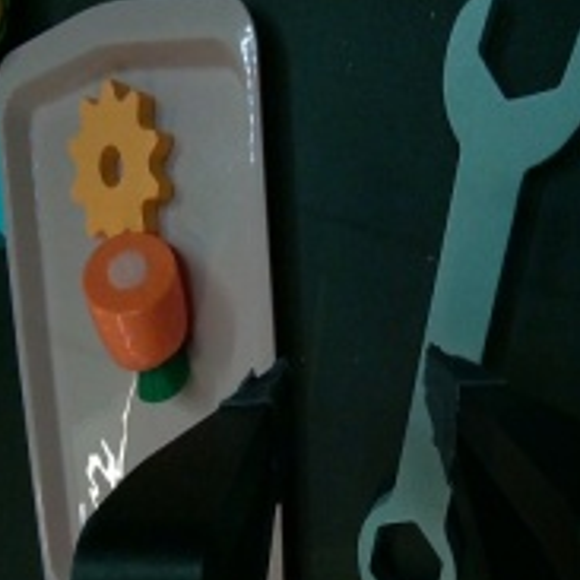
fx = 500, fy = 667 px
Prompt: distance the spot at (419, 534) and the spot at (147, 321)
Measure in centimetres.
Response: 11.0 centimeters

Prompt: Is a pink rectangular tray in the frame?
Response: yes

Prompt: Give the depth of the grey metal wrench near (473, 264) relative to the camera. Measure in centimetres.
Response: About 14.0 centimeters from the camera.

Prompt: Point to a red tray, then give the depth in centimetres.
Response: I can't find the red tray in this picture.

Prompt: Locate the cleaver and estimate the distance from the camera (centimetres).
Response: I can't spot any cleaver.

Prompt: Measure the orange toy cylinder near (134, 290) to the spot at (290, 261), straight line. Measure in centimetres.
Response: Around 5.7 centimeters.

